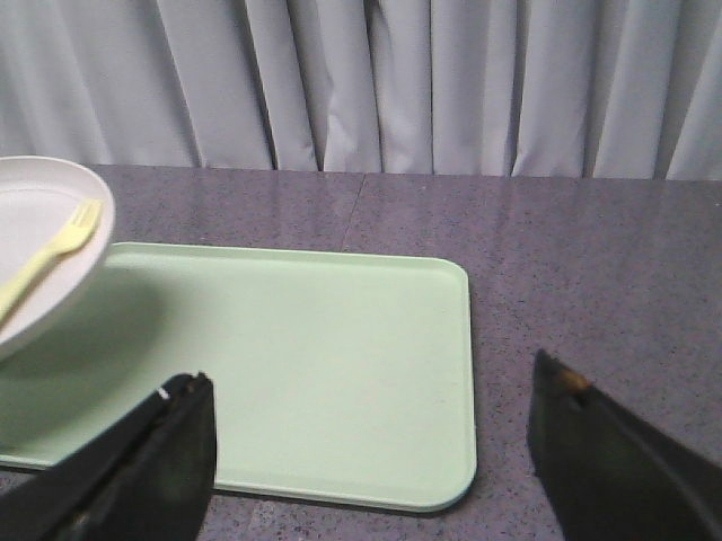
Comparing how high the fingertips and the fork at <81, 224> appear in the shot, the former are lower.
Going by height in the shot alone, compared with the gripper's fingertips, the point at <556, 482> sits lower.
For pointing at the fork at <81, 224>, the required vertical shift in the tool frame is down.
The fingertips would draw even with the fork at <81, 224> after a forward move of 12 inches.
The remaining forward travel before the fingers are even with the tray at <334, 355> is 11 inches.
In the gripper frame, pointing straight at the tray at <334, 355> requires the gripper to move down.
